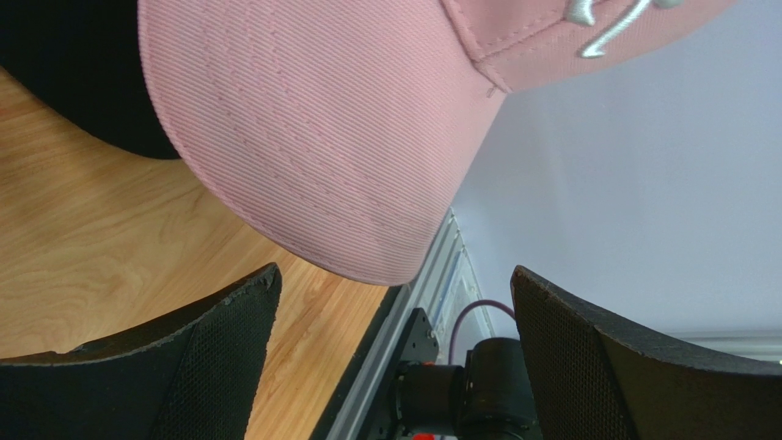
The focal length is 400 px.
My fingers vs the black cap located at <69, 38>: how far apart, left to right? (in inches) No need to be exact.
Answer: 6 inches left or so.
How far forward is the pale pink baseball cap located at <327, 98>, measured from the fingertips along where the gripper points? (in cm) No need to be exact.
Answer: That'd be 3 centimeters.
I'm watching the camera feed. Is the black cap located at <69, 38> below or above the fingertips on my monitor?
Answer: In the photo, the black cap located at <69, 38> is above the fingertips.
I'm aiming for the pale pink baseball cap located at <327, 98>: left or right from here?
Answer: For the pale pink baseball cap located at <327, 98>, it's left.
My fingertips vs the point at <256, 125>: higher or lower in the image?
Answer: The fingertips are lower in the image.
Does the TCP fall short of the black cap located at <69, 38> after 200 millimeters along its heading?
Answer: No
